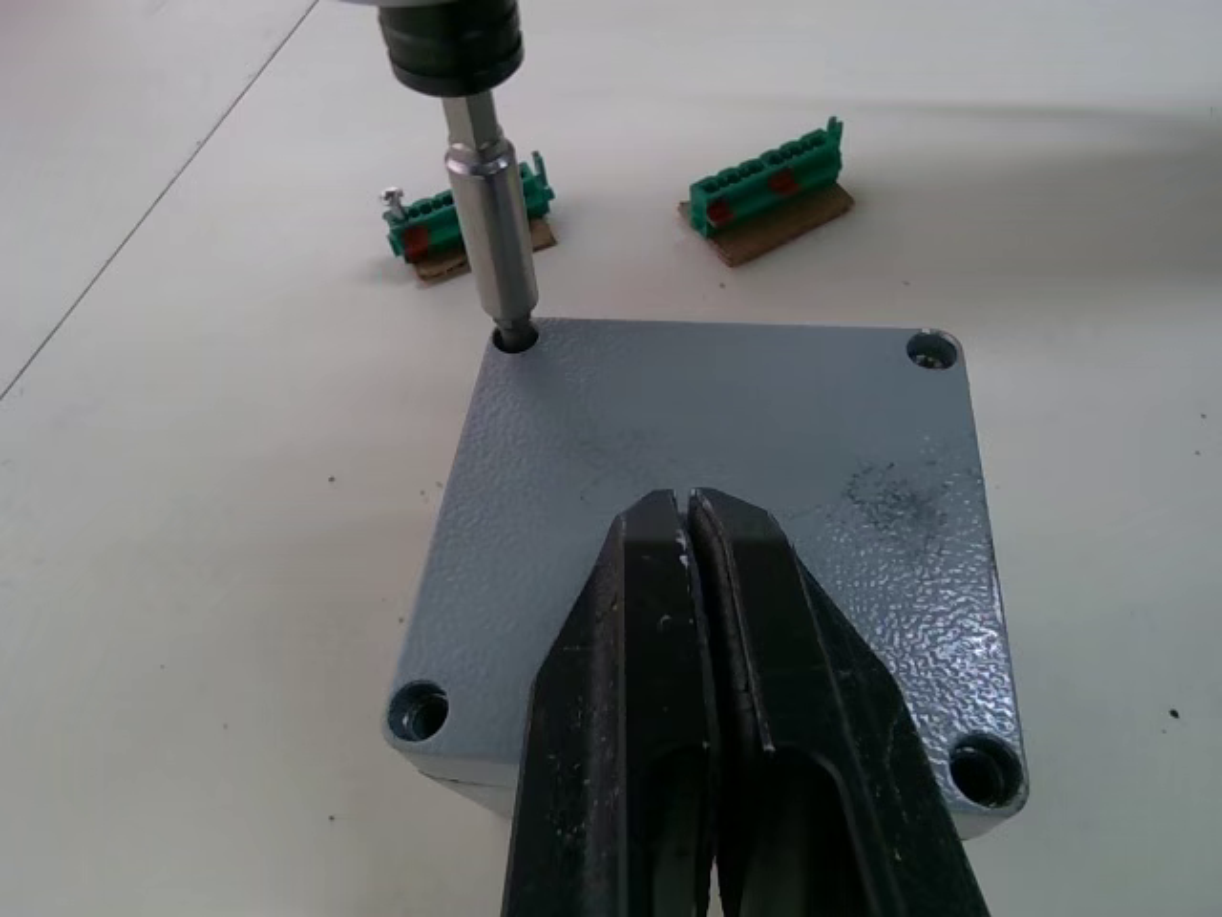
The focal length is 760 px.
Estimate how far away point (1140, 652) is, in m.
0.14
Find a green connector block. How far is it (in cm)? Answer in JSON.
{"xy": [804, 163], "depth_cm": 21.1}
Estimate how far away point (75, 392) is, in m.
0.21
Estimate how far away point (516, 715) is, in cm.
9.1
